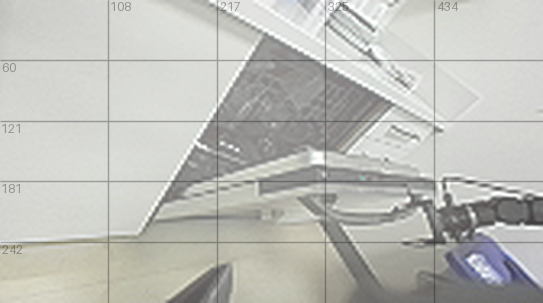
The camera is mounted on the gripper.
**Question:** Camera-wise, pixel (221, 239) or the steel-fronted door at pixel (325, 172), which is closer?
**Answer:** the steel-fronted door at pixel (325, 172)

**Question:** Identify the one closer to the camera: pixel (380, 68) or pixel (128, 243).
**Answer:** pixel (128, 243)

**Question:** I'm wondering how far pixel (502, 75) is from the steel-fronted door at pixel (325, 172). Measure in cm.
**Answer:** 120.6cm

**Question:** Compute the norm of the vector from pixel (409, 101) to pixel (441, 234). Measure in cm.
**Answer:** 48.3cm

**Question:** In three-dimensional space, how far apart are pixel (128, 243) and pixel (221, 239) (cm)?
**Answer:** 38.4cm

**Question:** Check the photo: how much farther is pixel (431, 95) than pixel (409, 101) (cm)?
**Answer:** 40.2cm

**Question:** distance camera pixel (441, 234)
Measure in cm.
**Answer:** 72.3cm

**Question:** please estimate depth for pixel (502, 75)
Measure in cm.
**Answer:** 124.7cm

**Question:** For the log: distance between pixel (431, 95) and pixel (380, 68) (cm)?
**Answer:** 32.8cm

